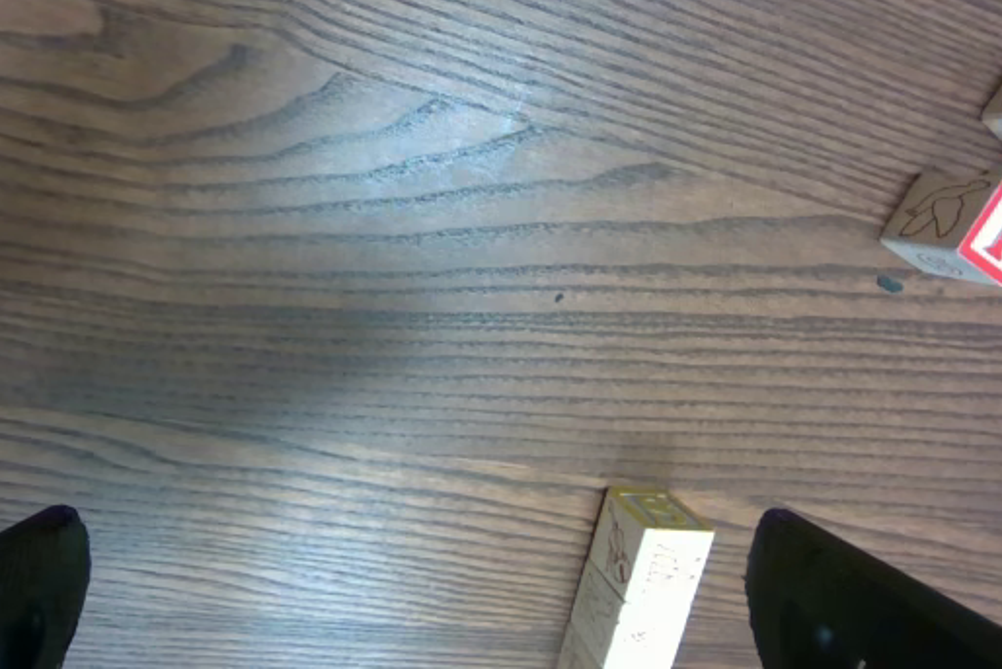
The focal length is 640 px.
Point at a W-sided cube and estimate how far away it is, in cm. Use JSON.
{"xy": [958, 227], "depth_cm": 22.0}
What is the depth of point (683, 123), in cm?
21.8
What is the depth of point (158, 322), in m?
0.199
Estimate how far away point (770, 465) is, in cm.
26.4
